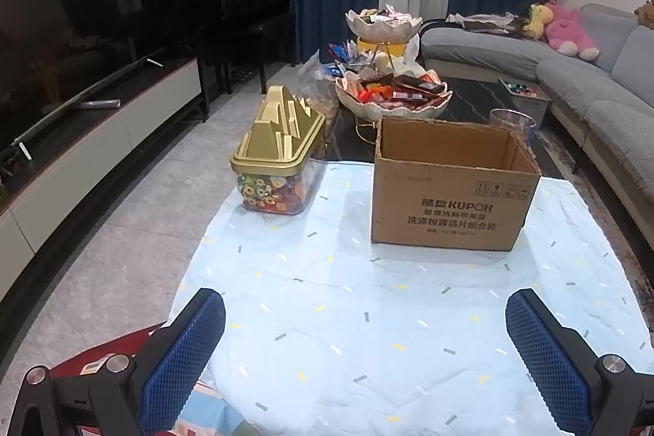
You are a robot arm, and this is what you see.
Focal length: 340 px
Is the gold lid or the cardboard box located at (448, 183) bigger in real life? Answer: cardboard box
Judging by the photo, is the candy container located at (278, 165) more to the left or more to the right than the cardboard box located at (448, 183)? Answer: left
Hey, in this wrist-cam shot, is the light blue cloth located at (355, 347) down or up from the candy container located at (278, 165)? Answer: down
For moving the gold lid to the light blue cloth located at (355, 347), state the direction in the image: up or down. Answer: down
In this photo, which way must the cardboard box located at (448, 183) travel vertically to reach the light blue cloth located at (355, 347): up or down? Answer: down
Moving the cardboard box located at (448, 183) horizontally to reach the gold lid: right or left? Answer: left
